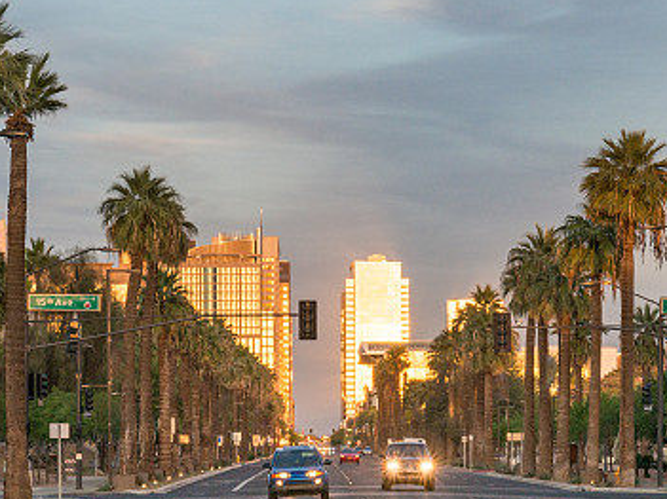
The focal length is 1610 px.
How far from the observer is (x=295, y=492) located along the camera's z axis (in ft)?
172

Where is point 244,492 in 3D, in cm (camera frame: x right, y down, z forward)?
(-382, 1042, 6878)

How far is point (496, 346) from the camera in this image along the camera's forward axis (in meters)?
63.1

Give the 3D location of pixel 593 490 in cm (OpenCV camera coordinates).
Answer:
(1256, 1164, 7694)

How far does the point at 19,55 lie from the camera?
157ft

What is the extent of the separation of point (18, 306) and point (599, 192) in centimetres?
3393

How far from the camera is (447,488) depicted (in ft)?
246

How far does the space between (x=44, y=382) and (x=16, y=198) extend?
9.85 m

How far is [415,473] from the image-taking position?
6851 cm

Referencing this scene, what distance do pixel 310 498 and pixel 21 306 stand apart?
48.6 ft

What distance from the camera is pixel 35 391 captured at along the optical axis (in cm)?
5666

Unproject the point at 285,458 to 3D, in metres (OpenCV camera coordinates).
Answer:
(-1.59, 7.01, 53.83)

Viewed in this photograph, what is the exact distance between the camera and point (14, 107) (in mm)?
48954

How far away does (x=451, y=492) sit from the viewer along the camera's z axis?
2672 inches

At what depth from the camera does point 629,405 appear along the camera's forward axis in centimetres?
7613
